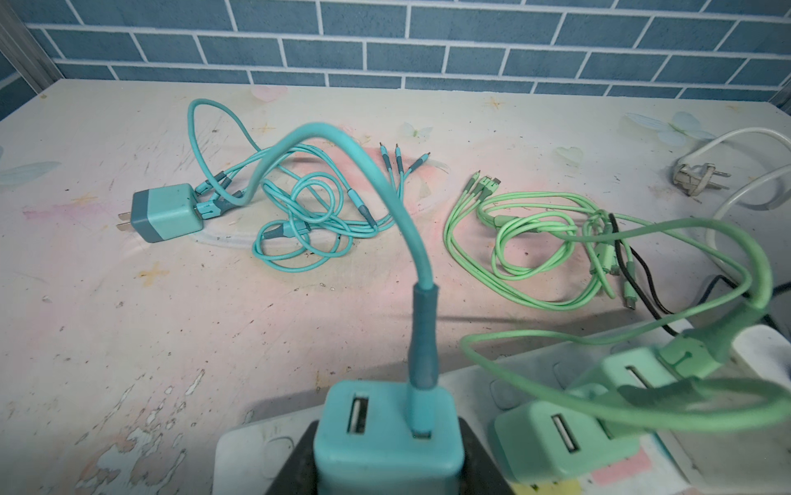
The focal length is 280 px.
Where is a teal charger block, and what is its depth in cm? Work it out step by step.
Position in the image: (375, 461)
Edges: (315, 437), (461, 437)
Apparent span = 461 - 315 = 146 px
Actual span ≈ 3.9 cm
Distance = focal length · actual span / apparent span = 280 · 3.9 / 146 = 7.5 cm
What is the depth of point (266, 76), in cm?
45.1
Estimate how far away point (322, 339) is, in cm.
20.4
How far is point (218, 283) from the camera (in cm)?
22.9
